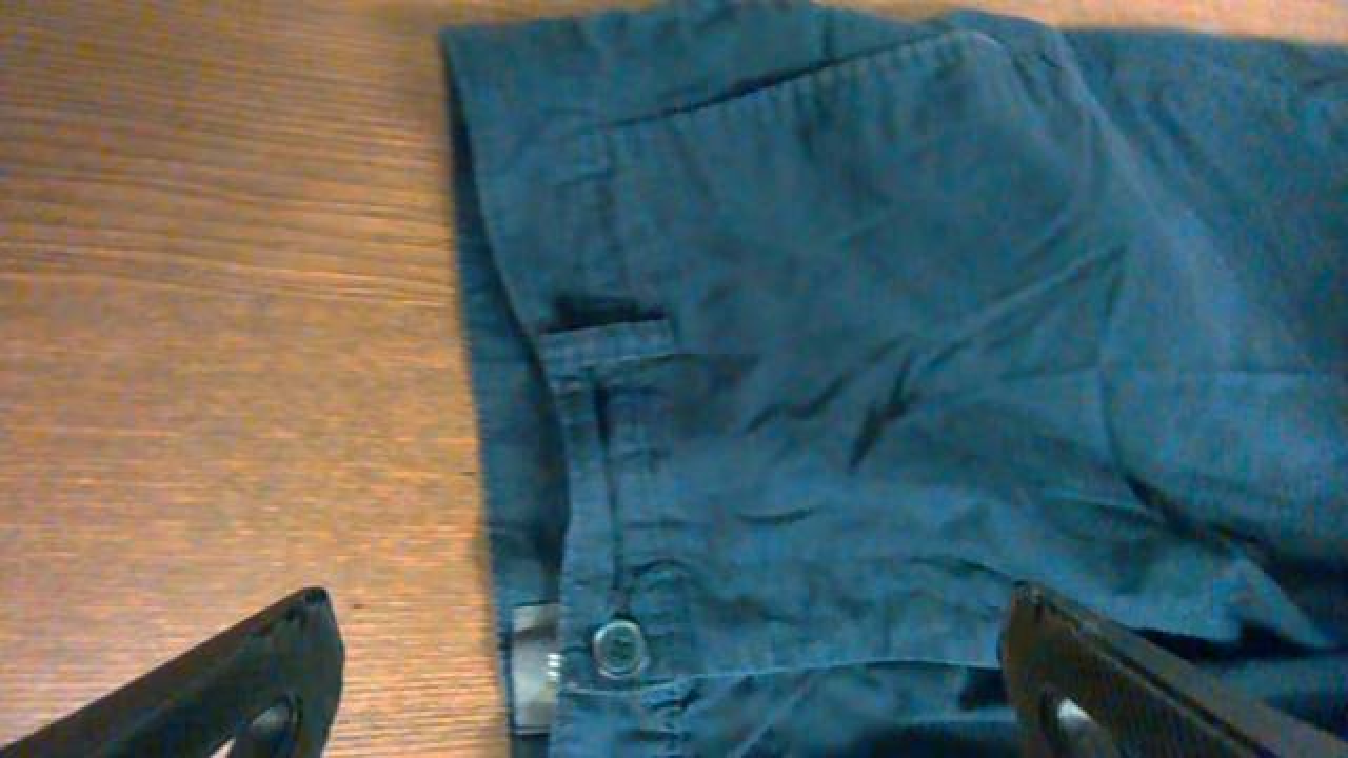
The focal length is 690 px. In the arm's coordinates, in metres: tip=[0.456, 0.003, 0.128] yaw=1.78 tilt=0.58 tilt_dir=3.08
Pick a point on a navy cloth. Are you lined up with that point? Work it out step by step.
Navy cloth: pixel (906, 272)
Going straight down, the gripper lands at: (603, 525)
Gap right in the image: about 0.108 m
Gap up in the image: about 0.090 m
Image right, in the arm's axes = (cos(yaw), sin(yaw)) = (cos(1.78), sin(1.78)) = (-0.208, 0.978)
Image up, in the arm's axes = (-sin(yaw), cos(yaw)) = (-0.978, -0.208)
Move = gap right * image right + gap up * image up = 0.108 * (-0.208, 0.978) + 0.090 * (-0.978, -0.208) = (-0.110, 0.087) m
Target = tip + move = (0.456, 0.003) + (-0.110, 0.087) = (0.346, 0.090) m
Length of the move = sqrt((-0.110)^2 + 0.087^2) = 0.140 m
Lined up (within 0.02 m)? 0.140 >= 0.02, so no
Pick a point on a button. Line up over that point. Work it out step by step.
Button: pixel (620, 641)
Going straight down, the gripper lands at: (603, 525)
Gap right in the image: about 0.006 m
Gap up in the image: about -0.037 m
Image right, in the arm's axes = (cos(yaw), sin(yaw)) = (cos(1.78), sin(1.78)) = (-0.208, 0.978)
Image up, in the arm's axes = (-sin(yaw), cos(yaw)) = (-0.978, -0.208)
Move = gap right * image right + gap up * image up = 0.006 * (-0.208, 0.978) + (-0.037) * (-0.978, -0.208) = (0.035, 0.014) m
Target = tip + move = (0.456, 0.003) + (0.035, 0.014) = (0.491, 0.017) m
Length of the move = sqrt(0.035^2 + 0.014^2) = 0.038 m
Lined up before moving (within 0.02 m)? 0.038 >= 0.02, so no
